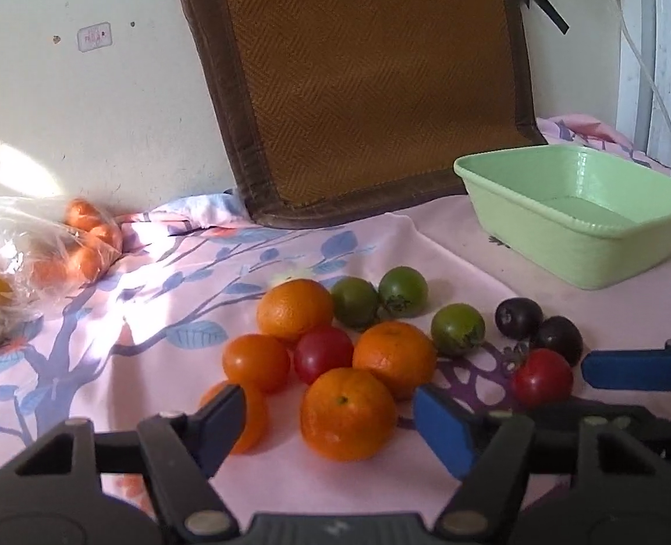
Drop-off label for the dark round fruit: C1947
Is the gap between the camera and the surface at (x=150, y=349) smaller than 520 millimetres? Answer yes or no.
yes
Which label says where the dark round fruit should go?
C1947
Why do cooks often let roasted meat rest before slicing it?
Resting helps the meat hold on to its juices when it is cut.
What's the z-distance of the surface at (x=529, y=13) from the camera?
462 millimetres.
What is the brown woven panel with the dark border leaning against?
The pale wall
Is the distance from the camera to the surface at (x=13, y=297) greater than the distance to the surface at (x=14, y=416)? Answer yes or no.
yes
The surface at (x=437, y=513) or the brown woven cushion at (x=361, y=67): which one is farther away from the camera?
The brown woven cushion at (x=361, y=67) lies farther out.
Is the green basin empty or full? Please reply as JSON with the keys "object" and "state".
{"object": "green basin", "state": "empty"}
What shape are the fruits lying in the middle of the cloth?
Round
